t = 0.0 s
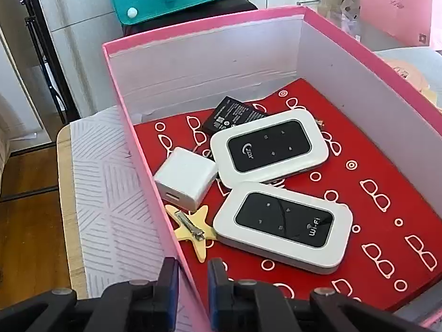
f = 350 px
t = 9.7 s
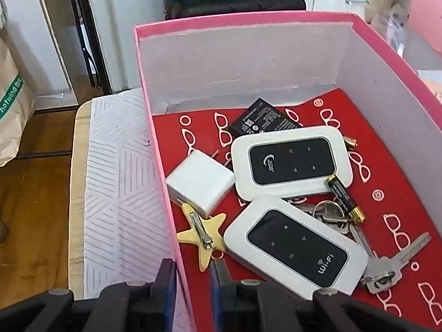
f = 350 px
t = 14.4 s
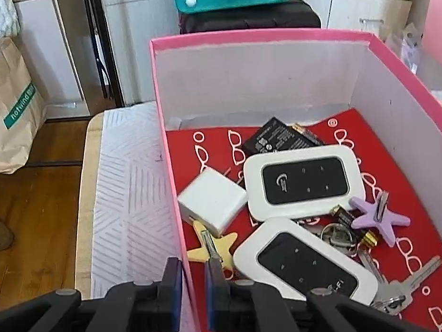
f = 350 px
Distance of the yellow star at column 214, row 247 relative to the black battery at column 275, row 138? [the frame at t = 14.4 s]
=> 124 mm.
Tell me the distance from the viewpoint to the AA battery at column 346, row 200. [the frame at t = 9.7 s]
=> 251 mm.
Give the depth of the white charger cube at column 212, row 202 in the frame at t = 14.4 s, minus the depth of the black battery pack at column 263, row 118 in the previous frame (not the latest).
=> -55 mm.
